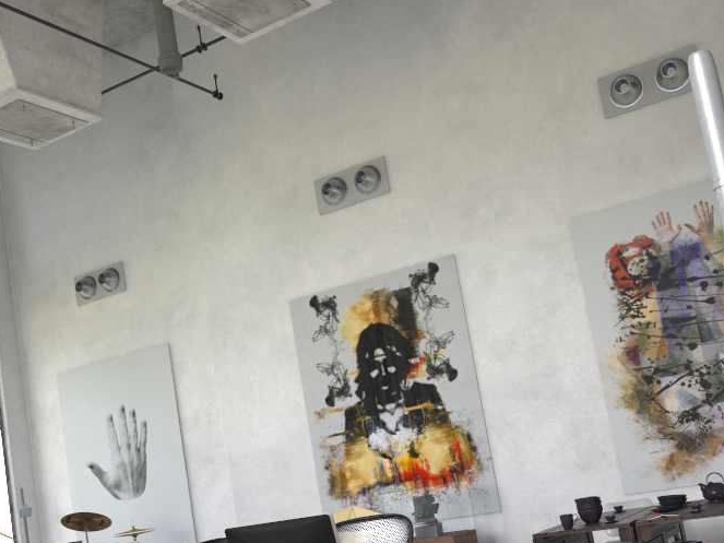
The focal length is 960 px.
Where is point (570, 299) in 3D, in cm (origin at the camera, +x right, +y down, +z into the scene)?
(228, 32, 1060)

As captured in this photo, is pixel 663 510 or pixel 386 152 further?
pixel 386 152

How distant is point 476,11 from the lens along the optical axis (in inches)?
455

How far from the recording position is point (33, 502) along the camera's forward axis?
14.8m

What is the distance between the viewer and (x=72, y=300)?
1496 centimetres

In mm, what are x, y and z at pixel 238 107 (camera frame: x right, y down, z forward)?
(-1671, -2197, 13151)

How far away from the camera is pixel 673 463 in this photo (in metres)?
9.85

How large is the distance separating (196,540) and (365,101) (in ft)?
21.2

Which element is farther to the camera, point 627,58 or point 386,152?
point 386,152

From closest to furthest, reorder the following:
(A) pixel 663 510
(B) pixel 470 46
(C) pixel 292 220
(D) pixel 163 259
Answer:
(A) pixel 663 510 < (B) pixel 470 46 < (C) pixel 292 220 < (D) pixel 163 259

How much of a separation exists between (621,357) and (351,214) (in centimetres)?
380

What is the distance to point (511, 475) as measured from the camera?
10.7 meters

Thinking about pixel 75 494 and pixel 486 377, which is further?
pixel 75 494

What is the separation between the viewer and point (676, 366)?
9.96 meters

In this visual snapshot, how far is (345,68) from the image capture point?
40.6 ft

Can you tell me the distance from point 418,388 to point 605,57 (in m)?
4.22

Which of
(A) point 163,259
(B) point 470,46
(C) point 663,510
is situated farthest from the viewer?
(A) point 163,259

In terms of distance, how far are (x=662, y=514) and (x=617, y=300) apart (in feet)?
11.8

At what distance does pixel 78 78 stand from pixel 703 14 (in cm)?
661

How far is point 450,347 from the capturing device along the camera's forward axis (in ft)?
36.8

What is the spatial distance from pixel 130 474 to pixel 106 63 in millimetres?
6340

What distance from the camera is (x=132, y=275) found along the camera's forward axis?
14388mm

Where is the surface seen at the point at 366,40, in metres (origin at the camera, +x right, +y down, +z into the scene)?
(0.05, -2.85, 12.26)
